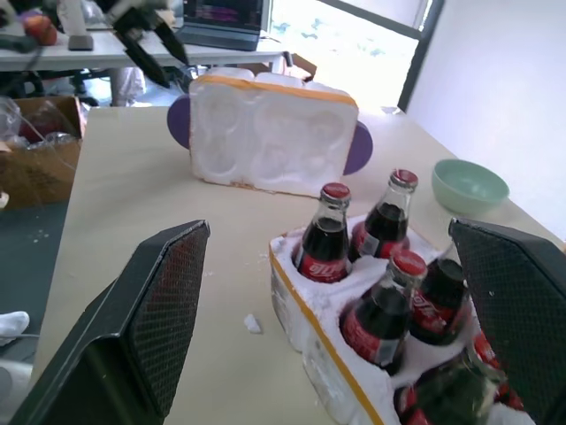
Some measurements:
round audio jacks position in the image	no round audio jacks in view
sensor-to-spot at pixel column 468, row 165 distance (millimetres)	676
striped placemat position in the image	not in this picture
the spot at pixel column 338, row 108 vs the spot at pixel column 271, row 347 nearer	spot at pixel column 271, row 347
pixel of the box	column 274, row 133
